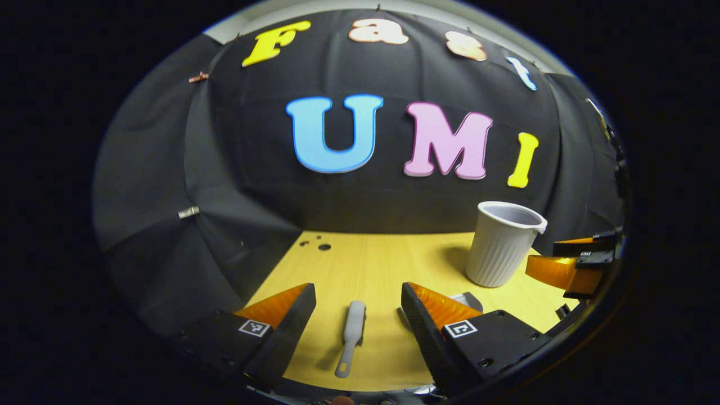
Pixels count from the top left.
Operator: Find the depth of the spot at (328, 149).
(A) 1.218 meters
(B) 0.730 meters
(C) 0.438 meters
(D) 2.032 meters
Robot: (C)
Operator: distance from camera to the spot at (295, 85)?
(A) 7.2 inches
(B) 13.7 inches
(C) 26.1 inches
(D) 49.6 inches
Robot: (B)
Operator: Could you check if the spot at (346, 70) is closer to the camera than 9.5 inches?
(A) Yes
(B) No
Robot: (B)
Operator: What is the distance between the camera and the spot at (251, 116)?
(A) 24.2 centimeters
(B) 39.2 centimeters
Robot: (B)
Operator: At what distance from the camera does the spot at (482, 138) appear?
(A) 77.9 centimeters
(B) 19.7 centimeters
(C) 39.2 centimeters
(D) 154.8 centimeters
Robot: (C)
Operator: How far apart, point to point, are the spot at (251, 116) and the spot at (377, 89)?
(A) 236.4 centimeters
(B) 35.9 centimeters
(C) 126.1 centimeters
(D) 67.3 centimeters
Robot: (B)
